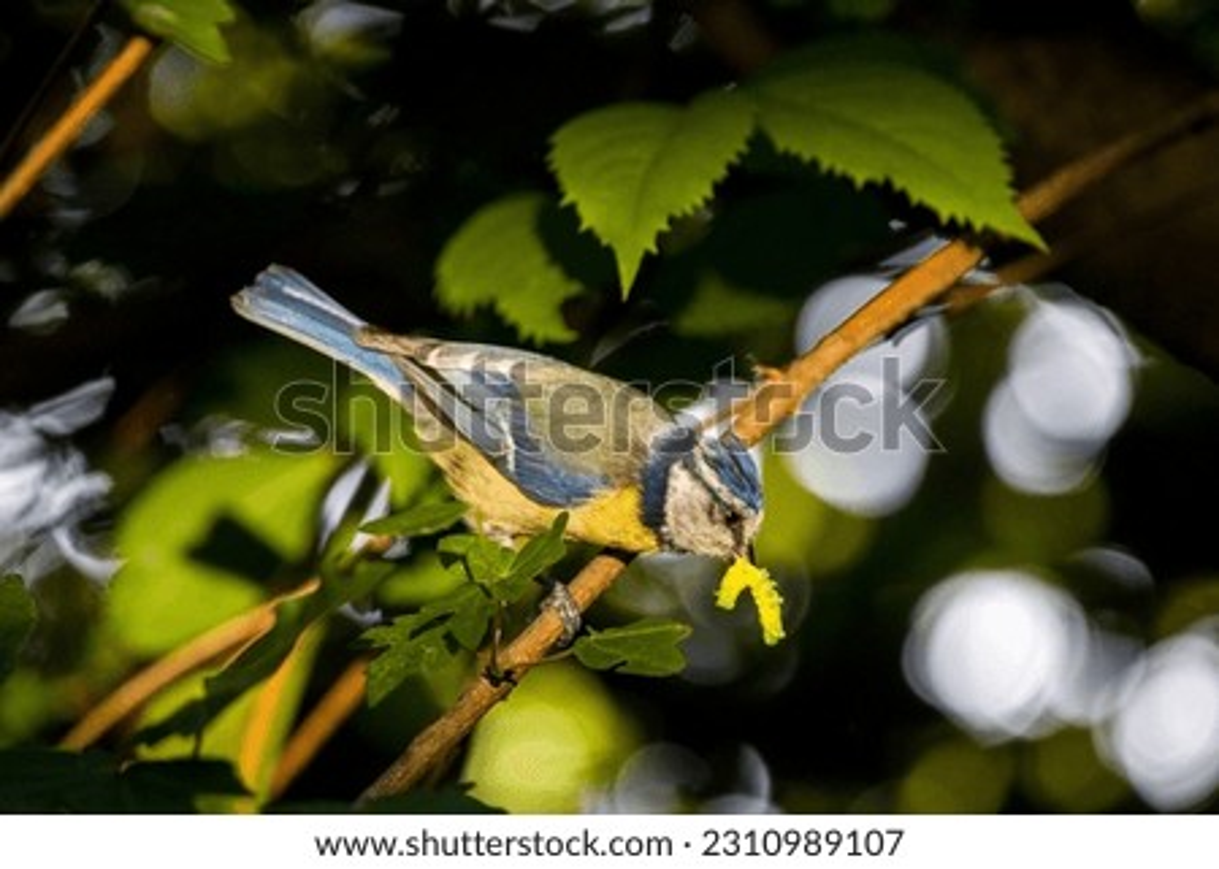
Find out if the blue tit at (537, 434) is farther than 90 centimetres from the camera
Reply YES or NO. NO
In this picture, how far from the camera is the surface at (532, 282) (cm)? Roughly is fine. Use a full sentence. From the viewpoint of this photo, the surface at (532, 282) is 42 centimetres away.
What's the range from the camera to the surface at (518, 307) (cm)? Roughly is fine. Use a full sentence. The range from the camera to the surface at (518, 307) is 42 centimetres.
Give me the range from the camera to the surface at (310, 453). Answer in cm. Roughly is fine. Use a full sentence. From the lens, the surface at (310, 453) is about 47 centimetres away.
Q: distance between the surface at (518, 307) and the blue tit at (537, 434) (cm)? Roughly is fine. Use a full sentence. The distance of the surface at (518, 307) from the blue tit at (537, 434) is about 8 centimetres.
So is the surface at (952, 358) further from the camera than 130 centimetres, would you say? Reply YES or NO. NO
Find the real distance, not the image one, between the surface at (952, 358) and the surface at (310, 453). Answer in cm. Roughly is fine. Use a full sentence. The direct distance between the surface at (952, 358) and the surface at (310, 453) works out to 21 centimetres.
